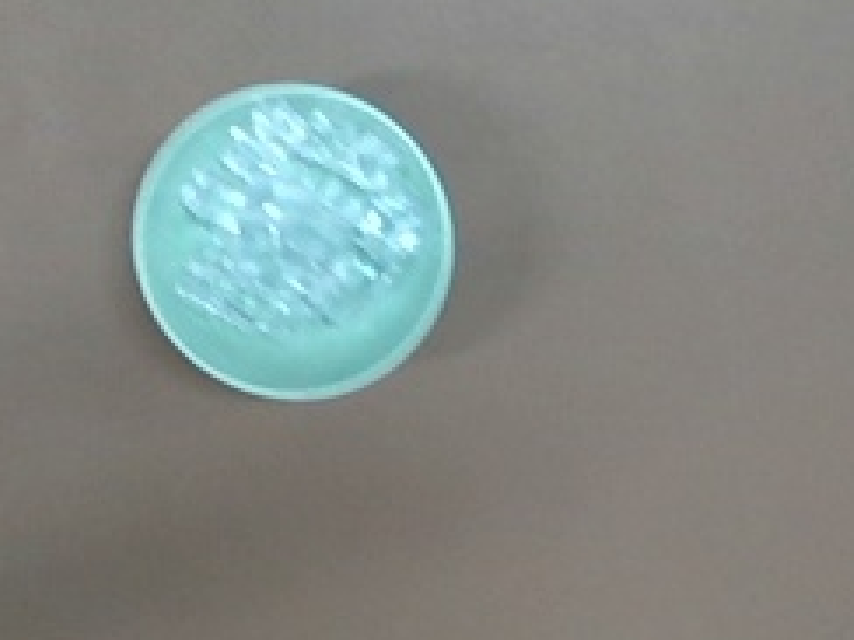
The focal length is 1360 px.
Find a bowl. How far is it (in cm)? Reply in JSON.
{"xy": [173, 320], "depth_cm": 59.8}
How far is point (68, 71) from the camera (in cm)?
61.7
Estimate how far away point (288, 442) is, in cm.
65.0
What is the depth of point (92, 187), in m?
0.626
